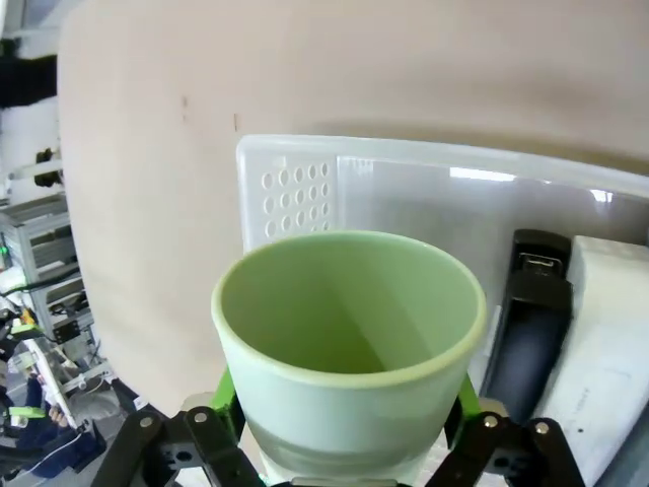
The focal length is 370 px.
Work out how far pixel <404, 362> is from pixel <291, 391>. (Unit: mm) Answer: 71 mm
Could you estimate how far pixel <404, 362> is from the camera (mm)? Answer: 134 mm
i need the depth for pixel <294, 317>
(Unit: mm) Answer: 132 mm
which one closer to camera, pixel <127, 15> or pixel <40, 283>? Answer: Pixel <127, 15>
